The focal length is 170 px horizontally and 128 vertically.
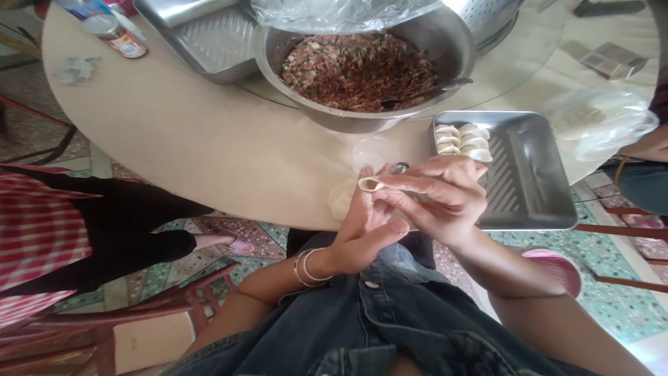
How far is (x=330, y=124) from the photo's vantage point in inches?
10.69

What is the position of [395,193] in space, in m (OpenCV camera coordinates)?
(0.054, 0.007, 0.151)

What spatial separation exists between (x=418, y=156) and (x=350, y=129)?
0.474 feet

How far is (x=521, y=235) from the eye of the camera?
106.3cm

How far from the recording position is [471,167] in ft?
0.481

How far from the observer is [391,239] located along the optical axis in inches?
5.55

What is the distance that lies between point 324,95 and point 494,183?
35.0 centimetres

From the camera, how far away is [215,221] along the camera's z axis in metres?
1.070

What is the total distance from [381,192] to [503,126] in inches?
14.29

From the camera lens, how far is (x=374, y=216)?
0.622ft

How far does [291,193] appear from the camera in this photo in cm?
29.4

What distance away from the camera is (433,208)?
14.9 cm

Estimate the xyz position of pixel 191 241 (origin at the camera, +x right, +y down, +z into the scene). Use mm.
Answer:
(-540, 269, 682)

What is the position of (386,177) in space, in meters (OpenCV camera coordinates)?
(0.045, -0.012, 0.146)

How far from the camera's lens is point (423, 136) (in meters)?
0.314

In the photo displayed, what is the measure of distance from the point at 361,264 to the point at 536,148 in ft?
1.298

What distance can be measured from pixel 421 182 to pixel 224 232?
120.2 cm

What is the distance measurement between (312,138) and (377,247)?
0.861ft
